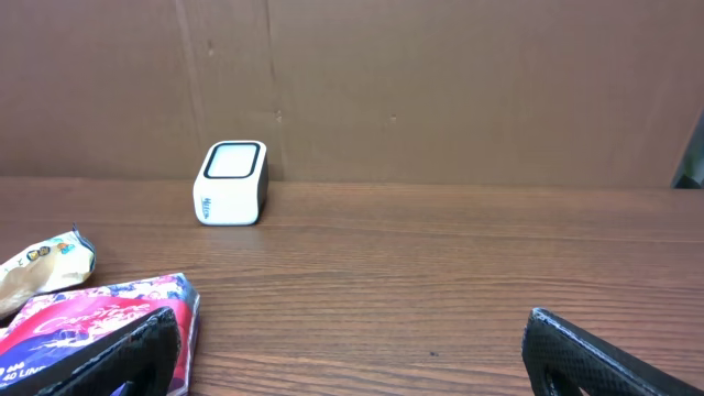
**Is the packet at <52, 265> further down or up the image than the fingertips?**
up

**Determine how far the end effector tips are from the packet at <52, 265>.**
approx. 41.1 centimeters

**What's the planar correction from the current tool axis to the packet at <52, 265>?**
left by 30.9 centimeters, down by 14.6 centimeters

